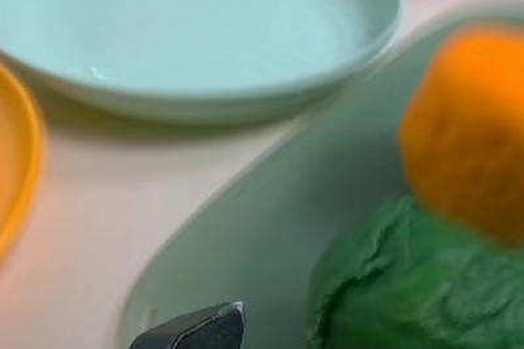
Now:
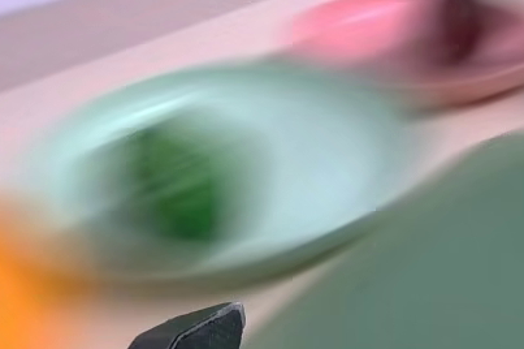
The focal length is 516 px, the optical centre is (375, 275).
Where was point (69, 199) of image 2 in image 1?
[2, 34]
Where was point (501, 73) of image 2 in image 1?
out of view
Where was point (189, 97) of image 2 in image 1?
out of view
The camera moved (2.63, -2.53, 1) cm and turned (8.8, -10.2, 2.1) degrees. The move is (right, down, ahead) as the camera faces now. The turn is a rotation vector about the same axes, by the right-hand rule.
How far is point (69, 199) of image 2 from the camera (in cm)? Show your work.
In image 1: (2, 34)
Lens distortion: too large to triangulate
Depth by eye ≈ 24.2 cm
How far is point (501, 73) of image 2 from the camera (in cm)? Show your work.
In image 1: out of view, so can't triangulate
Depth by eye ≈ 33.4 cm
